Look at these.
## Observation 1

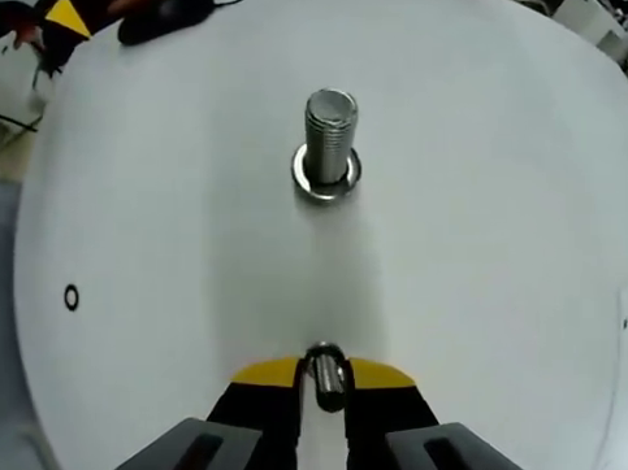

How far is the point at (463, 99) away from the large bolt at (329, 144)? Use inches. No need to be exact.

6

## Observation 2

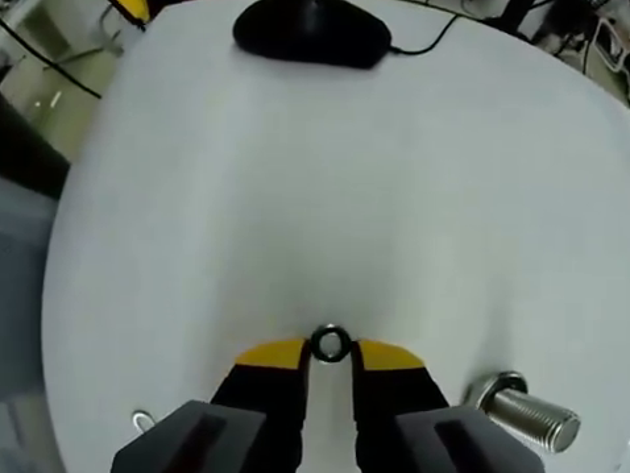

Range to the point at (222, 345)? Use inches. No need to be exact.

5

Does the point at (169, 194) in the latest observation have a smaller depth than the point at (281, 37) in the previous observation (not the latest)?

yes

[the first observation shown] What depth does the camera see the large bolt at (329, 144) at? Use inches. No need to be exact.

4

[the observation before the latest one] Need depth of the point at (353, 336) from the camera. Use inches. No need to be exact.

5

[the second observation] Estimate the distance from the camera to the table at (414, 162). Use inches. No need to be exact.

6

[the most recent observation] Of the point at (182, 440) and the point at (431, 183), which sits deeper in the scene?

point at (431, 183)

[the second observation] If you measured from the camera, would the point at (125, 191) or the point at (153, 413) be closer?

point at (153, 413)

